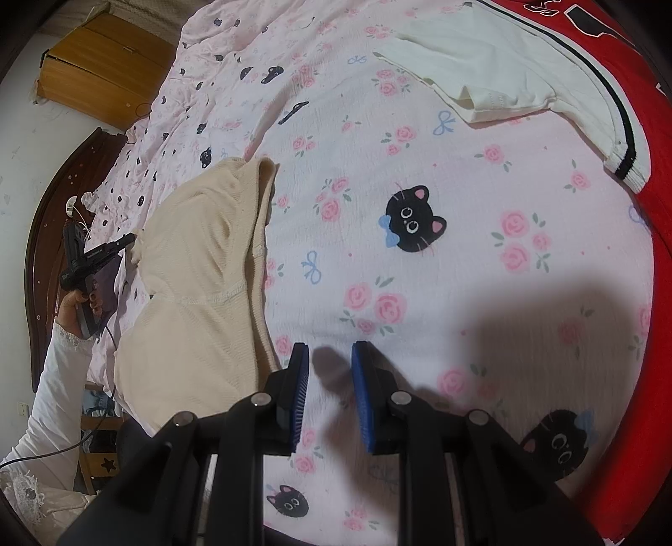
Prompt: From the camera, how far is the spot at (502,371)?
1: 124 millimeters
2: 73 millimeters
Response: 2

Prompt: how far the spot at (293,360) from the spot at (379,341)
1: 37 millimeters
2: 62 millimeters
Response: 1

Prompt: depth of the spot at (134,405)
1: 255 millimeters
2: 535 millimeters
Response: 1

Prompt: Need the closer of the spot at (309,105) and the spot at (293,360) to the camera.
1: the spot at (309,105)
2: the spot at (293,360)
Response: 2

Prompt: What's the camera's distance to the spot at (379,341)?
1: 65 millimeters
2: 25 millimeters
3: 105 millimeters
4: 41 millimeters
Response: 3

Prompt: If I'm looking through this camera, how far away is the spot at (193,306)?
1: 110 millimeters
2: 38 millimeters
3: 65 millimeters
4: 188 millimeters
Response: 4

Prompt: dist the spot at (367,353) to the spot at (309,105)?
1: 394 millimeters
2: 46 millimeters
3: 95 millimeters
4: 193 millimeters
Response: 4

